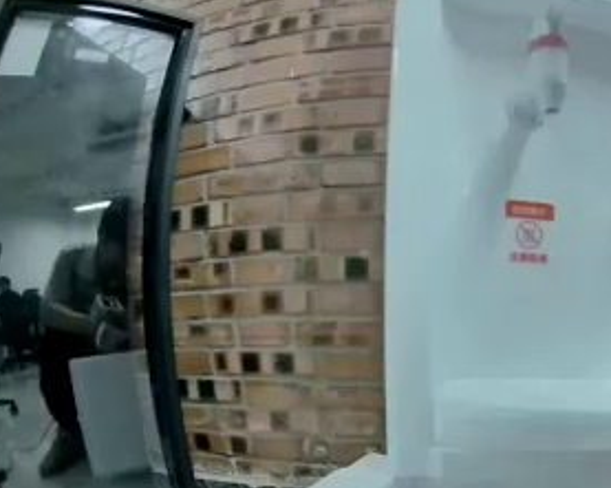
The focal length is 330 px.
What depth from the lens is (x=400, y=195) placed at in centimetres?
19.6

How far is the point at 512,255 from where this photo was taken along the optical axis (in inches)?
7.56

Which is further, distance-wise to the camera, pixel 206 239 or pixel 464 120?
pixel 206 239

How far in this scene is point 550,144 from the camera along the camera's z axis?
19.7 centimetres

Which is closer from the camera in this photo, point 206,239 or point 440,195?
point 440,195

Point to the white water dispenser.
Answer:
[565,239]

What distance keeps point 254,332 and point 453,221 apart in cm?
55.5

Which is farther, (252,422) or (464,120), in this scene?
(252,422)

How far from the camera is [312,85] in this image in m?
0.71

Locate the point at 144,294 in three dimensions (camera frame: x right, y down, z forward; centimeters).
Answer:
(-27.0, 7.0, 57.8)

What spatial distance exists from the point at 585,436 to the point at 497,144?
20.2 cm

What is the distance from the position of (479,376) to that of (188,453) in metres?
0.55

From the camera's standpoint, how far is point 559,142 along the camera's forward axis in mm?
195

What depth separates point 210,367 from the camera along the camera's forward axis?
0.71 m

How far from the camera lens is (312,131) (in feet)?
2.27

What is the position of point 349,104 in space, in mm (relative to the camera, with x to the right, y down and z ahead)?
(72, -272, 674)

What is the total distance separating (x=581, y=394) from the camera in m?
0.14

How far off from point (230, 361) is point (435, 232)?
61.2 cm

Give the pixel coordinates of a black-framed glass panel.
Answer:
(71, 305)
